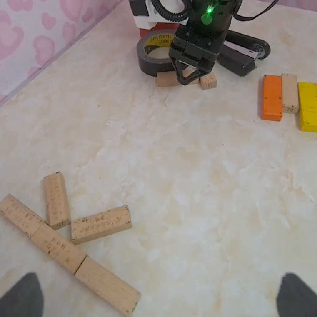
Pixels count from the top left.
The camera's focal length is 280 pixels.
Operator: I want the one farther from the camera, pixel [27, 138] or pixel [284, 35].
Robot: Pixel [284, 35]
Operator: How far does the camera sit from pixel [210, 260]? [cm] Round it.
Robot: 34 centimetres
Operator: Depth estimate for pixel [288, 162], please. [cm] Round it.
Robot: 40 centimetres
Operator: depth from camera for the pale wood block at [289, 92]
[cm] Round it.
Robot: 45 centimetres
Operator: How far does the yellow block at [312, 107] lie from the point of view of this shot? [cm] Round it.
Robot: 43 centimetres
Operator: Depth reading at pixel [200, 134]? [cm] Round it.
Robot: 44 centimetres
